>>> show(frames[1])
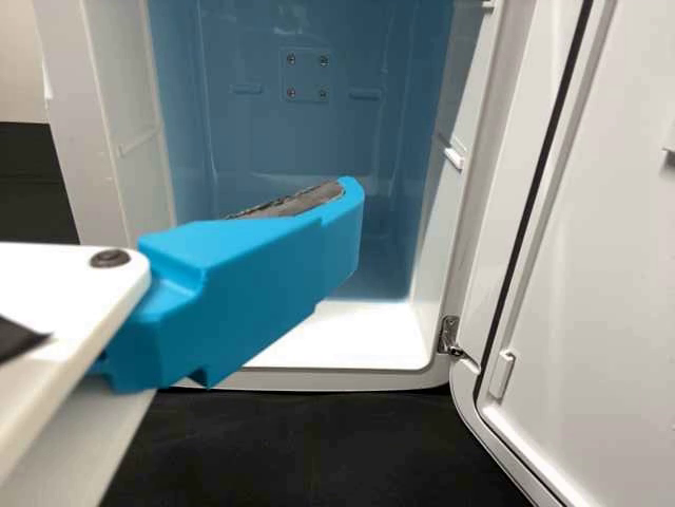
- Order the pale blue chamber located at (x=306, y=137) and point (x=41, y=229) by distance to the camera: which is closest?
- the pale blue chamber located at (x=306, y=137)
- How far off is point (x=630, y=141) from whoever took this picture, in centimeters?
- 20.0 centimetres
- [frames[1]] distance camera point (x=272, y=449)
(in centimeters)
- 31.7 centimetres
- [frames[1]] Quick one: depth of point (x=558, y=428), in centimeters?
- 26.0 centimetres
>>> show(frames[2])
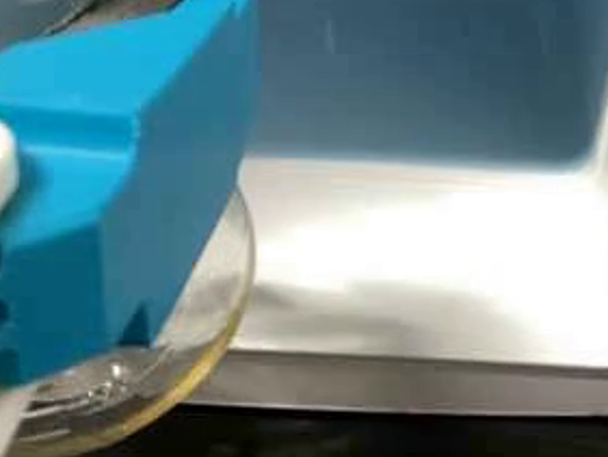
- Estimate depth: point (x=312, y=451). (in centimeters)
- 27.2 centimetres
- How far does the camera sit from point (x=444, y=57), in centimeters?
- 36.4 centimetres
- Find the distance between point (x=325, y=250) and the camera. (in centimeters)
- 29.0 centimetres
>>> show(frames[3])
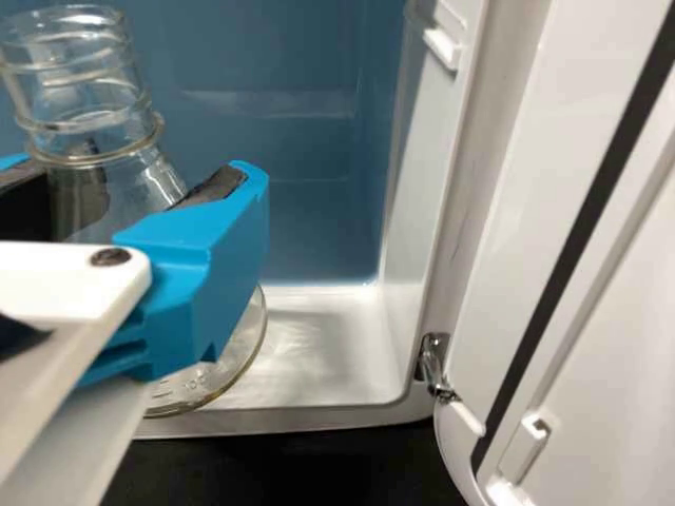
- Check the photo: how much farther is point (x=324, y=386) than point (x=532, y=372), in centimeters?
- 8.4 centimetres
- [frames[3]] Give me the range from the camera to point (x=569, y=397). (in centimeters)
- 14.2 centimetres
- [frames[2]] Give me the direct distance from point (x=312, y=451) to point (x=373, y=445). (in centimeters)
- 1.7 centimetres
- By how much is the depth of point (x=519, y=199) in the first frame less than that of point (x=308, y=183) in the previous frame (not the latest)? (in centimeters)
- 6.0 centimetres
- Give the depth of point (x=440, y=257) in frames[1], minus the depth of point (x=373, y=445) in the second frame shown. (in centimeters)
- 5.1 centimetres
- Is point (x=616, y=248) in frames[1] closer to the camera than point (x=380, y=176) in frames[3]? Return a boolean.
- true
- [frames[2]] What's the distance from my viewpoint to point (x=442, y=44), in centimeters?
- 37.0 centimetres
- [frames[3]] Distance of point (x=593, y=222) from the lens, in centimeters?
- 11.3 centimetres
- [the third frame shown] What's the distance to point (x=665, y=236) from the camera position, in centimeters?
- 10.4 centimetres
